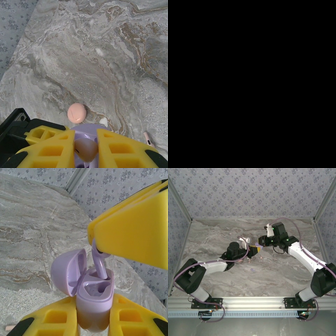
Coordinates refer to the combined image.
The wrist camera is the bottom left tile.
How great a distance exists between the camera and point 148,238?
0.190 feet

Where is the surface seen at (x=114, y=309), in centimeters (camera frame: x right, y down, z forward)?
(1.5, 2.9, 6.9)

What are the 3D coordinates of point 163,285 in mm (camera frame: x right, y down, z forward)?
(364, 154, 612)

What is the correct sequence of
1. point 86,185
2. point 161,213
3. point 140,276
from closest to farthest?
point 161,213 < point 140,276 < point 86,185

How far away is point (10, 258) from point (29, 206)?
8.21 inches

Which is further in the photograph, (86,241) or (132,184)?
(132,184)

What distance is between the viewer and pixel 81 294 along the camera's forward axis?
2.83 inches

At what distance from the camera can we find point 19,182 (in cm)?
46.4

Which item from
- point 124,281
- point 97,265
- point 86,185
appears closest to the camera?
point 97,265

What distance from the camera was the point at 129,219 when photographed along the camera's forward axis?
0.061m

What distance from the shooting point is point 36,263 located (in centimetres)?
30.5

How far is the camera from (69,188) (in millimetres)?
732

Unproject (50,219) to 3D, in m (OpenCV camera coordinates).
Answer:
(-0.107, -0.104, 0.441)

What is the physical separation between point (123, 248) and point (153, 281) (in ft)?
2.161

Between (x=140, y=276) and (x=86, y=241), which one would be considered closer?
(x=86, y=241)

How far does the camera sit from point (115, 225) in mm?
66

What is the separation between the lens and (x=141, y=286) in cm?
53.5

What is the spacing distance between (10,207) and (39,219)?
0.076m

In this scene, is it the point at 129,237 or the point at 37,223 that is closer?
the point at 129,237

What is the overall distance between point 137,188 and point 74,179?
1.057ft

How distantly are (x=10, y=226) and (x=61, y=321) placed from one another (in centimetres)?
31.4

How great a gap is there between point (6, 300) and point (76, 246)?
0.251 metres

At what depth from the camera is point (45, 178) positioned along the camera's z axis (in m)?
0.598
